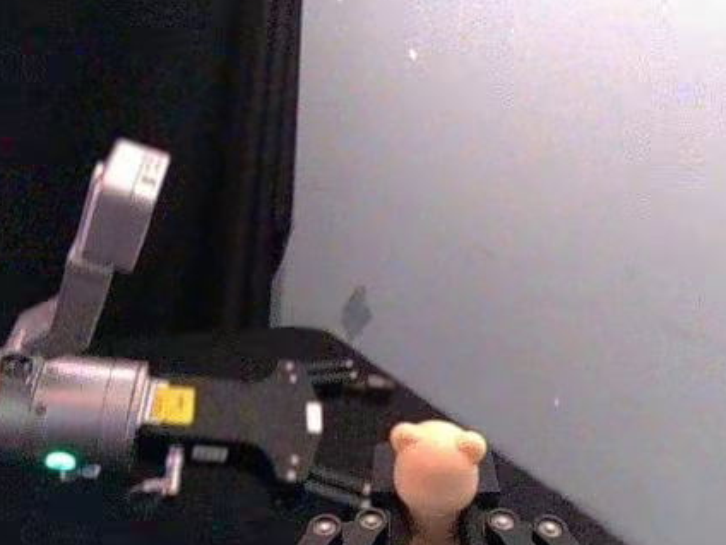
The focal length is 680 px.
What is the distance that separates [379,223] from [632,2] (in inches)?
15.31

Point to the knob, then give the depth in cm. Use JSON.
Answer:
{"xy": [437, 468], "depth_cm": 13.9}

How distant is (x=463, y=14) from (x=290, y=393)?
45.8cm

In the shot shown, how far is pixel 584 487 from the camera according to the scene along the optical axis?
57.2 cm

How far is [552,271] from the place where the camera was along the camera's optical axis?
59.3 centimetres

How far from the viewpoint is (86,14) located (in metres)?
0.840

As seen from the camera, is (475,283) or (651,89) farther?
(475,283)

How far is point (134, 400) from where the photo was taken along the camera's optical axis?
14.13 inches

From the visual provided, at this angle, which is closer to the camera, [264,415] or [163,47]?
[264,415]

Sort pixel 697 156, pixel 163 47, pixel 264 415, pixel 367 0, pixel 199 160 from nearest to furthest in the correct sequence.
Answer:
pixel 264 415 → pixel 697 156 → pixel 367 0 → pixel 163 47 → pixel 199 160

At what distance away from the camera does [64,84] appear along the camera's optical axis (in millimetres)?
849

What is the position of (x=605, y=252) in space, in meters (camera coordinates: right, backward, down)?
(0.200, -0.545, -0.016)

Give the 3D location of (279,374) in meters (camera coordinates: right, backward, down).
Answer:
(-0.049, -0.407, 0.060)

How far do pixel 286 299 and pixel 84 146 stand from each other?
0.346m

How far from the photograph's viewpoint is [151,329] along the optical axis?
0.978 metres

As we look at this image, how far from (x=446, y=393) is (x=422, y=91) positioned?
0.328m

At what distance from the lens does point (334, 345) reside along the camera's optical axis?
86.2cm

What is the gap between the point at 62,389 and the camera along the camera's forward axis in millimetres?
346
